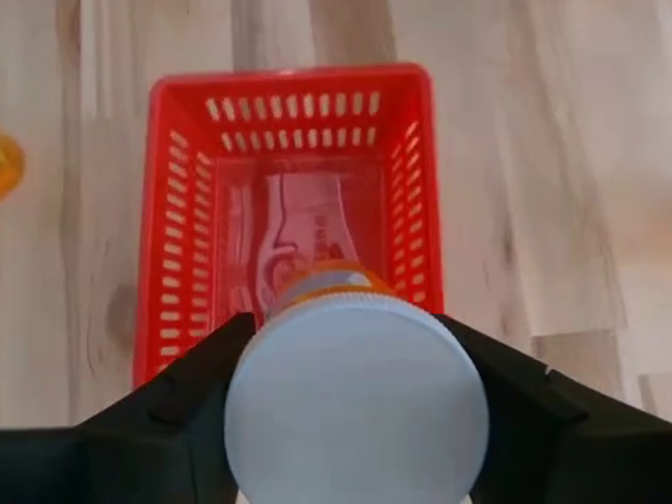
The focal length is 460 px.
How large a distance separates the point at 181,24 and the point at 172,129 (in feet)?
0.336

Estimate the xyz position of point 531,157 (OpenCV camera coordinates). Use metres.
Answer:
(0.097, -0.047, 0.233)

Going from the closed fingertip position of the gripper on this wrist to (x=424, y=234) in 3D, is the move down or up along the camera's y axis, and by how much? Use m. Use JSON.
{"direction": "up", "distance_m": 0.025}

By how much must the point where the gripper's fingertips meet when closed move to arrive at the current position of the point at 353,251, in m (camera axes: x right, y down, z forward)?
(0.005, -0.019, 0.114)

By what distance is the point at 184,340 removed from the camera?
0.629 ft

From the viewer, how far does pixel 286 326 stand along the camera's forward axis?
2.77 inches

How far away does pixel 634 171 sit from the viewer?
0.758 feet

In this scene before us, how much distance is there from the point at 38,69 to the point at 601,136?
306 mm

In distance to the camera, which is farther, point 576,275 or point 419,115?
point 576,275

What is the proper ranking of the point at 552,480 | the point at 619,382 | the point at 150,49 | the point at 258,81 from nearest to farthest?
the point at 552,480
the point at 258,81
the point at 619,382
the point at 150,49

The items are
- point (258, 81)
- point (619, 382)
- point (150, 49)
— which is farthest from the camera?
point (150, 49)

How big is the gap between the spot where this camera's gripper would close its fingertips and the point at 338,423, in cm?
3.8

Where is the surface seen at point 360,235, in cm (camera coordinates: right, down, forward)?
(1.2, -0.8, 22.5)

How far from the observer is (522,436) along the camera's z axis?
0.225 ft

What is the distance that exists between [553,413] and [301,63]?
224 mm

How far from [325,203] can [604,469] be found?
0.604ft

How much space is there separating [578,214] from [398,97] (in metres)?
0.111

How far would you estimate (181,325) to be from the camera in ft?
0.626

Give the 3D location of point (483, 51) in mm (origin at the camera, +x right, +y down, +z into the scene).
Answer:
(77, -106, 243)

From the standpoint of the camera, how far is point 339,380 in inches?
2.83

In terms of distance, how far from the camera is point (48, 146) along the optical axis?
239 millimetres

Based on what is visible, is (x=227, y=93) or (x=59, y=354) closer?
(x=227, y=93)

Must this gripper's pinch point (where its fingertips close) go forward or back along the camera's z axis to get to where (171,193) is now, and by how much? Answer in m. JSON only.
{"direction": "forward", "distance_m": 0.076}

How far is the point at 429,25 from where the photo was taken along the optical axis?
0.809 ft

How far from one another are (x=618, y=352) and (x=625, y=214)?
66 millimetres

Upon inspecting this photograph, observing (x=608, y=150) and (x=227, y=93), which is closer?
(x=227, y=93)

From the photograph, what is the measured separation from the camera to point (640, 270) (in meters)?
0.223
